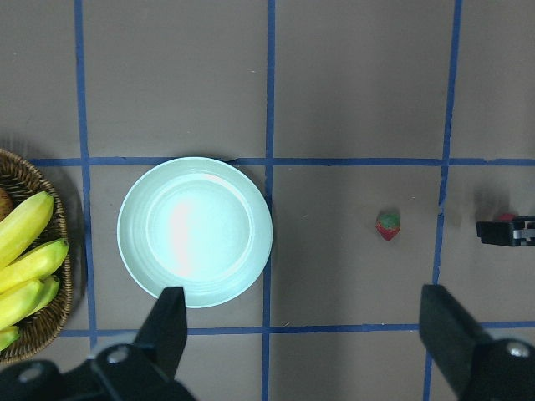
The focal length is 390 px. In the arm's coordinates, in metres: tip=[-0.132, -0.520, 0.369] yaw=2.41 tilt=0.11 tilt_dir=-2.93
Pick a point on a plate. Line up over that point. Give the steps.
Plate: pixel (196, 229)
Where the gripper would land: (271, 196)
Gap right in the image ~ -0.101 m
Gap up in the image ~ -0.042 m
Image right, in the arm's axes = (cos(yaw), sin(yaw)) = (cos(2.41), sin(2.41)) = (-0.744, 0.668)
Image up, in the arm's axes = (-sin(yaw), cos(yaw)) = (-0.668, -0.744)
Move = gap right * image right + gap up * image up = -0.101 * (-0.744, 0.668) + (-0.042) * (-0.668, -0.744) = (0.103, -0.036) m
Goal = tip + move = (-0.132, -0.520) + (0.103, -0.036) = (-0.029, -0.556) m
Length of the move = sqrt(0.103**2 + (-0.036)**2) = 0.109 m
Lined up before moving (within 0.02 m)? 0.109 >= 0.02, so no
